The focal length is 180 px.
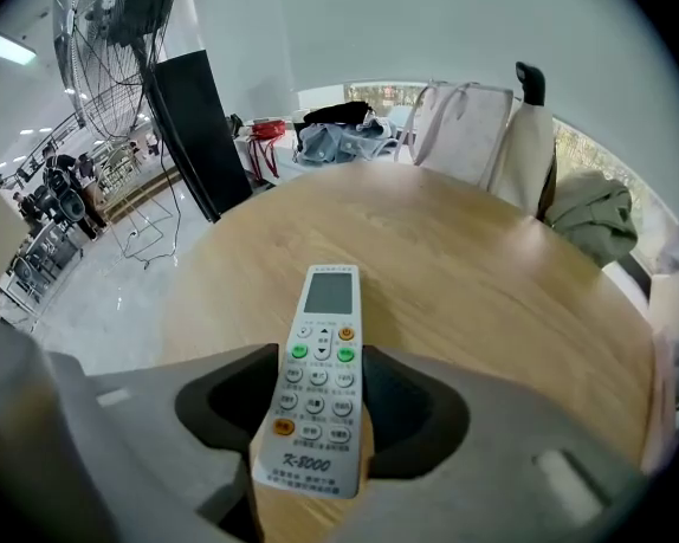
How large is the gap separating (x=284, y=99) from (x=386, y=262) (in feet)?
3.802

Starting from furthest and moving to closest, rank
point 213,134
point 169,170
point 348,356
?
point 169,170 > point 213,134 > point 348,356

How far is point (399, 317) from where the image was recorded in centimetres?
14.1

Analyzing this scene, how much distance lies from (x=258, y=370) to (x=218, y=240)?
0.216 meters

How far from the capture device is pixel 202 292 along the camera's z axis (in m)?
0.164

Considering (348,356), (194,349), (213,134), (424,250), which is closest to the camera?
(348,356)

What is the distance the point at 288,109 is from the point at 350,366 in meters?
1.226

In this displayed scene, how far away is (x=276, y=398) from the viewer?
0.081 m

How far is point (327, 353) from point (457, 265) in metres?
0.155

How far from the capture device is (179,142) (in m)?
0.320

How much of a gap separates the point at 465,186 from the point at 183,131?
131.0 centimetres

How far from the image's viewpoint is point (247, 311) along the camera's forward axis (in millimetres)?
150

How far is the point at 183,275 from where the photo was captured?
18.0 cm

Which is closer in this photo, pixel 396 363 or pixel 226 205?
pixel 396 363

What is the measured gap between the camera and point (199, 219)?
1070mm

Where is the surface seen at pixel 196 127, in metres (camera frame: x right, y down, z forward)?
(-0.808, -0.831, 0.638)

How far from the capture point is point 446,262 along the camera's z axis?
17.2 centimetres

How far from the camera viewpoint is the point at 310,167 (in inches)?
23.30

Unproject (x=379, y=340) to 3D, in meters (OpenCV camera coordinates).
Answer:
(0.031, 0.052, 0.132)

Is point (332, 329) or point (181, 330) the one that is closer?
point (332, 329)

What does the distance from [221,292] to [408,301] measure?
0.184m

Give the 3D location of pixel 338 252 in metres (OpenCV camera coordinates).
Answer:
(-0.001, -0.020, 0.188)

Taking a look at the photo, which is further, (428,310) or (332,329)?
(428,310)
